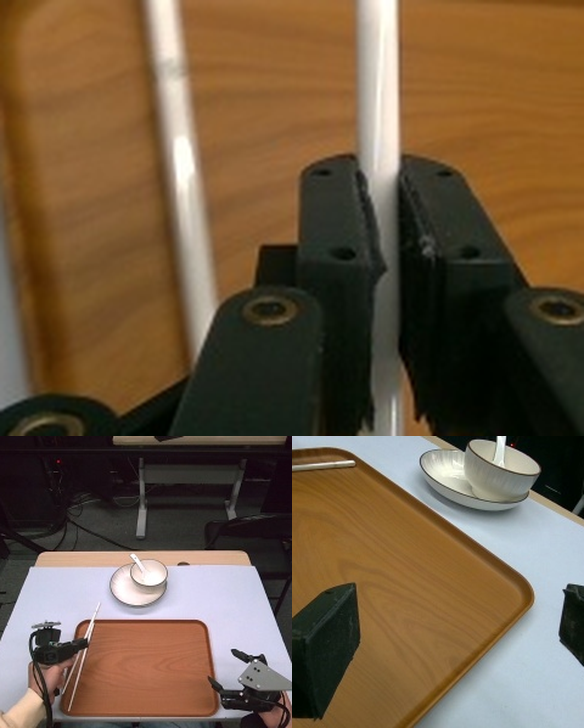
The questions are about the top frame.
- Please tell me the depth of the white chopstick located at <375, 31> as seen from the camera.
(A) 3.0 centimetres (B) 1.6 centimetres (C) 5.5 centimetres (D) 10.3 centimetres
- D
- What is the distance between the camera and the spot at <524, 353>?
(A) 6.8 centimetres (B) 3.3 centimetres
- A
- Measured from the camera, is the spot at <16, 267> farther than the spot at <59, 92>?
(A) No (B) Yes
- A
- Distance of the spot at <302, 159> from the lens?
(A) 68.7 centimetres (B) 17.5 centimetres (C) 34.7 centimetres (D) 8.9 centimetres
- B
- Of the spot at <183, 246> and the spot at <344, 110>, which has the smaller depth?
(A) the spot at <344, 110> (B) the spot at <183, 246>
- B
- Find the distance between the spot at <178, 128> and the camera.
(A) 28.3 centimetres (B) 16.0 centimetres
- B
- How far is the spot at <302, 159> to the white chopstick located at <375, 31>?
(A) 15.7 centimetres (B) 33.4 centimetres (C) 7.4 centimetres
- C
